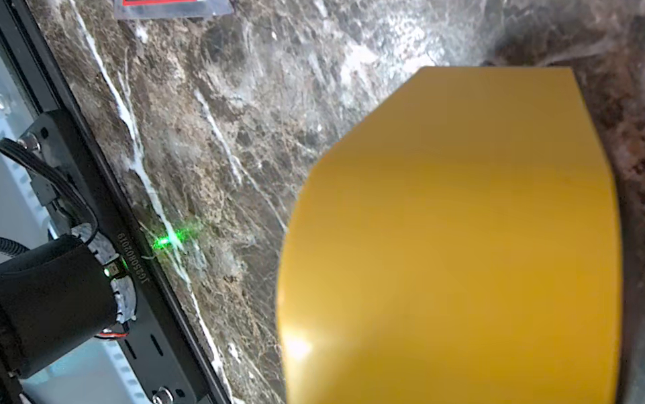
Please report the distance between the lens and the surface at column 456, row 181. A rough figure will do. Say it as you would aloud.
six centimetres
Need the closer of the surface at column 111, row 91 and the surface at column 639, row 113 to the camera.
the surface at column 639, row 113
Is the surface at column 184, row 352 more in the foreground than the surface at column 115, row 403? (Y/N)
Y
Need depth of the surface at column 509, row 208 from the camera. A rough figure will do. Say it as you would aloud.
six centimetres
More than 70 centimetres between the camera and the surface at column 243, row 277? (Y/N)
N
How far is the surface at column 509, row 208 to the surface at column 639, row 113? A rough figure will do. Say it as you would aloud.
nine centimetres
